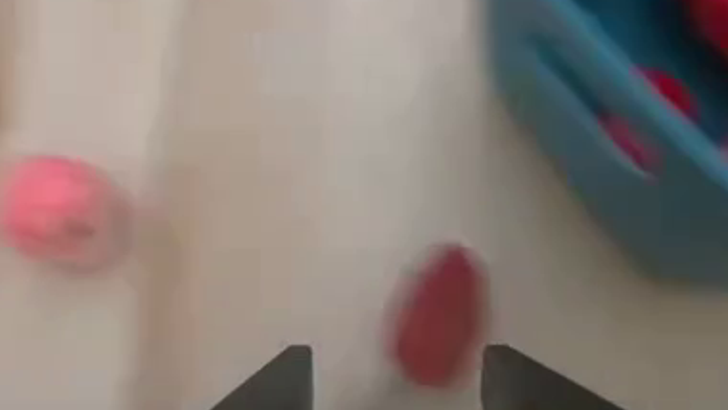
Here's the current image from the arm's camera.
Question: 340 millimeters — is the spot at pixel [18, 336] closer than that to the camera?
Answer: Yes.

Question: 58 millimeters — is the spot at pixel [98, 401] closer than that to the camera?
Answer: No.

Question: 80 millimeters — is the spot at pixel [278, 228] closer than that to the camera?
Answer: No.

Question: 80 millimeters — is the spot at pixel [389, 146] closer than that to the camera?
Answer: No.

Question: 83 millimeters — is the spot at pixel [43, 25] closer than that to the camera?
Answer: No.

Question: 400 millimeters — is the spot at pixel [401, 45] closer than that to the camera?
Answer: Yes.

